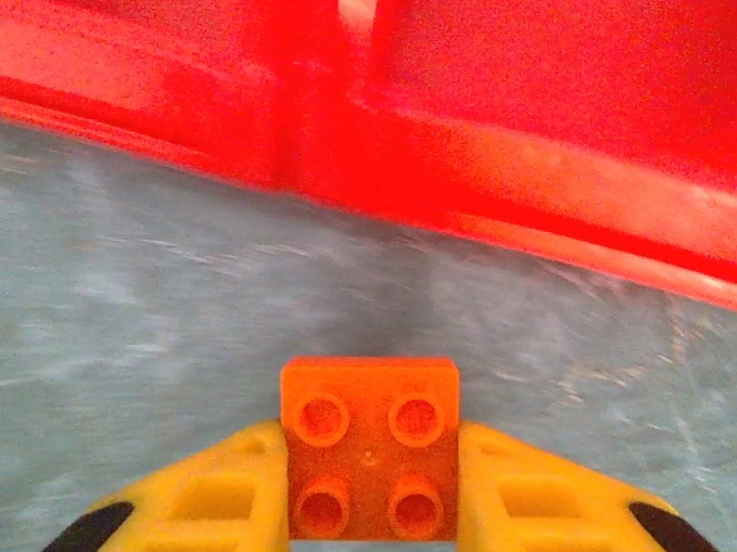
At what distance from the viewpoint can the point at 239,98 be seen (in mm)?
86

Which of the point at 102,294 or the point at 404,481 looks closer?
the point at 404,481

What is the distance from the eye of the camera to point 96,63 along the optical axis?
0.091 metres

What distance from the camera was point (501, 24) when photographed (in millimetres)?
130

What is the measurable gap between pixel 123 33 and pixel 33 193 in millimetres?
68

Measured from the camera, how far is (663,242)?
0.094 metres

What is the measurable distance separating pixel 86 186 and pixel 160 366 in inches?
2.07

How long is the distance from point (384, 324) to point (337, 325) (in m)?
0.013

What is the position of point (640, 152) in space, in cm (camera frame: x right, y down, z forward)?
(4.9, -2.2, 8.7)

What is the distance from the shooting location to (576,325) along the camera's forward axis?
13.0 centimetres

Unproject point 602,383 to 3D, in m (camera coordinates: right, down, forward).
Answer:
(0.062, 0.029, 0.129)

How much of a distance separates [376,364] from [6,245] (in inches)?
4.34

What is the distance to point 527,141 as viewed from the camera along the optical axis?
0.085 metres

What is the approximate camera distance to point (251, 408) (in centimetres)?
13.1

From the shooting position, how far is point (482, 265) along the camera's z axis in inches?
5.14

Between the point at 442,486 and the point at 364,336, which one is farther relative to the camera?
the point at 364,336

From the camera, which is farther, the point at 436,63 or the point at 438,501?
the point at 436,63

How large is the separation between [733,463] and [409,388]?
4.08 inches

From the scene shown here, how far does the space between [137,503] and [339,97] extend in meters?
0.067

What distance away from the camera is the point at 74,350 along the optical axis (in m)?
0.131

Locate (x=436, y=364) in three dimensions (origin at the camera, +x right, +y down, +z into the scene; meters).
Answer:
(0.012, 0.016, 0.090)
